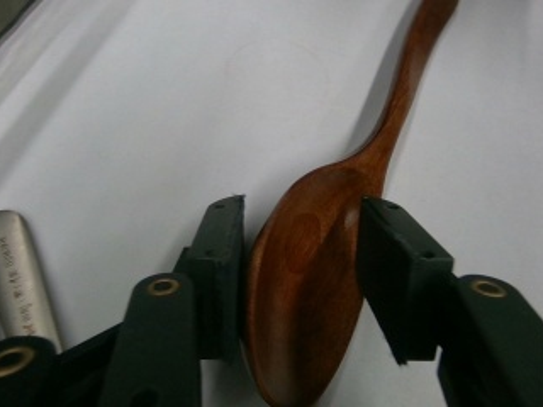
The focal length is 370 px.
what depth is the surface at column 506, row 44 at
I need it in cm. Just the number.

16.2

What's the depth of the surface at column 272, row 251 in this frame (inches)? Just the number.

3.5

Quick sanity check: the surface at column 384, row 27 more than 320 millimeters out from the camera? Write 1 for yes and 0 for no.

0

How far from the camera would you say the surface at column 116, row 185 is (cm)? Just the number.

11.6

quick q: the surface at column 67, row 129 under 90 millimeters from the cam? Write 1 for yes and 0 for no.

0

